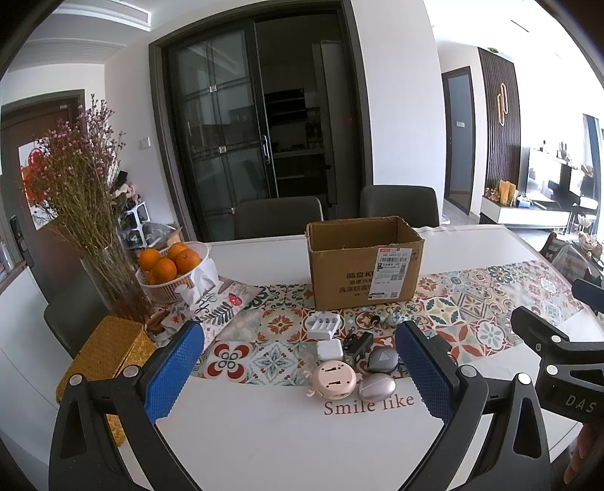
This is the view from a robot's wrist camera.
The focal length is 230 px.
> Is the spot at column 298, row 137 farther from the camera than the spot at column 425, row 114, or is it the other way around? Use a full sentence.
Between the spot at column 298, row 137 and the spot at column 425, row 114, the object deeper in the scene is the spot at column 298, row 137.
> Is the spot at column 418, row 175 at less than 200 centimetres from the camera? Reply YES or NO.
YES
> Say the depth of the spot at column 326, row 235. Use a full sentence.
The spot at column 326, row 235 is at a depth of 57 centimetres.
